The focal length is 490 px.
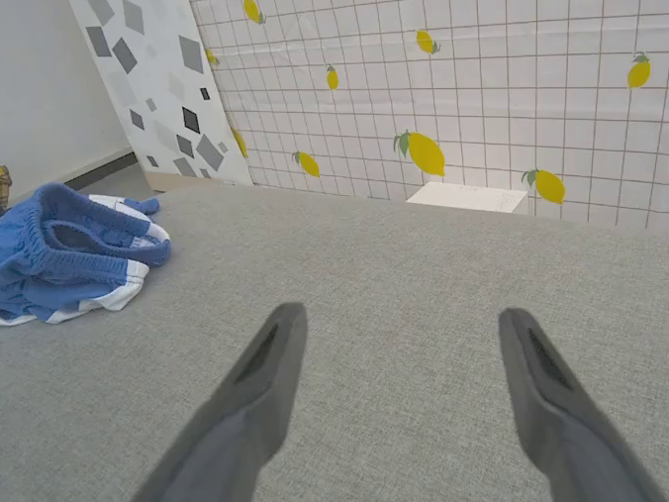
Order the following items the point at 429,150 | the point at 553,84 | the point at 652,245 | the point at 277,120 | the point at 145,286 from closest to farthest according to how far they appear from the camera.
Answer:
the point at 652,245
the point at 145,286
the point at 553,84
the point at 429,150
the point at 277,120

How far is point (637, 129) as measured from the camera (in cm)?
72.4

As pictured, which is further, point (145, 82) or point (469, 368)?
point (145, 82)

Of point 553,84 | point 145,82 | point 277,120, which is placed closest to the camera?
point 553,84

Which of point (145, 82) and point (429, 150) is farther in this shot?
point (145, 82)

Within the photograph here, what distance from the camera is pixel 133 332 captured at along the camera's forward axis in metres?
0.361

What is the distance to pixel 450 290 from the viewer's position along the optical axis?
0.319 meters

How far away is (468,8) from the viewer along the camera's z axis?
2.628 ft

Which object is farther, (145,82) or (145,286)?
(145,82)

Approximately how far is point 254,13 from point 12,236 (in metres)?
0.874

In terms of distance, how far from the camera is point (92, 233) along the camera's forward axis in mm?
395

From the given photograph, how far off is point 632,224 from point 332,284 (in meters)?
0.683

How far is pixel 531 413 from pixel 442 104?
35.56 inches

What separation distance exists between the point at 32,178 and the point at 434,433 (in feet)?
6.676

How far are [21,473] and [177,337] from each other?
0.113m

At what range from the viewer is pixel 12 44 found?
1.754 m

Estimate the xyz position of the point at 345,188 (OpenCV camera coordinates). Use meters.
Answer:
(0.032, -0.149, 1.191)

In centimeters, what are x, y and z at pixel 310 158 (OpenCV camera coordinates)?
(-5.4, -22.3, 121.6)

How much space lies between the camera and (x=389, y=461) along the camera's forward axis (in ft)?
0.716

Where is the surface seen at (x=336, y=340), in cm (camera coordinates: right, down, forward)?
(0.2, 5.5, 30.1)

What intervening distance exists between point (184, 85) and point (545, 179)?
3.178ft

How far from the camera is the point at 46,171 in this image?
1.911m

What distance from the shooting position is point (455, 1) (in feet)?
2.648
